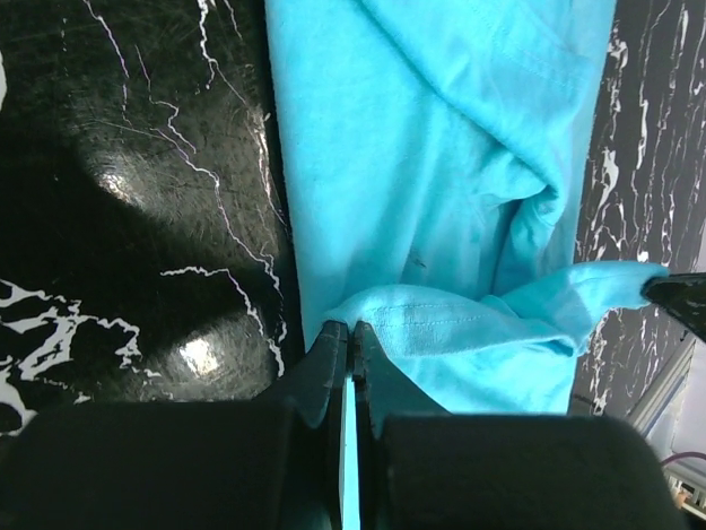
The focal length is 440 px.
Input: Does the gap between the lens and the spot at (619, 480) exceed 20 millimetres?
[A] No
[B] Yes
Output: [B] Yes
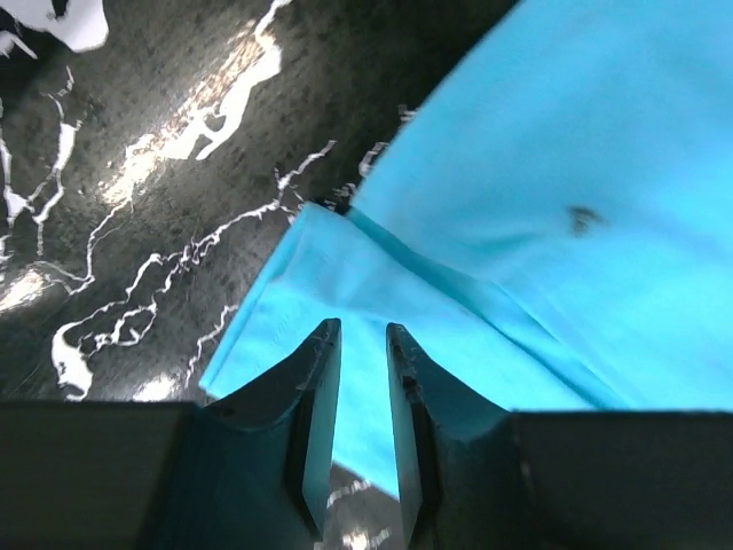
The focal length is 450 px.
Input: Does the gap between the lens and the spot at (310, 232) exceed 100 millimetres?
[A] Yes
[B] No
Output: [A] Yes
